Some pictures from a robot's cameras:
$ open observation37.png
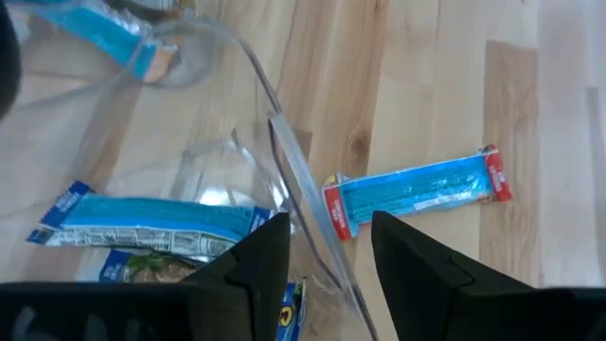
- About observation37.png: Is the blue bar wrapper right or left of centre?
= right
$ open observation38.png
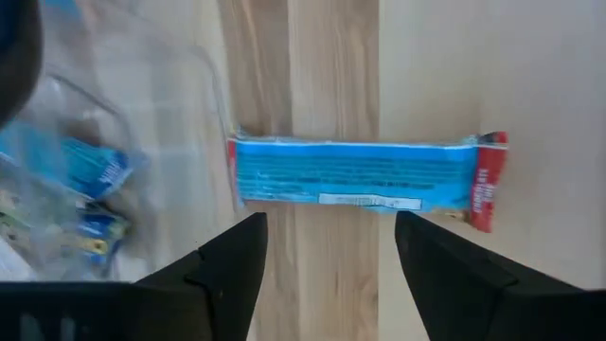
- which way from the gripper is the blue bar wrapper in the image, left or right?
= left
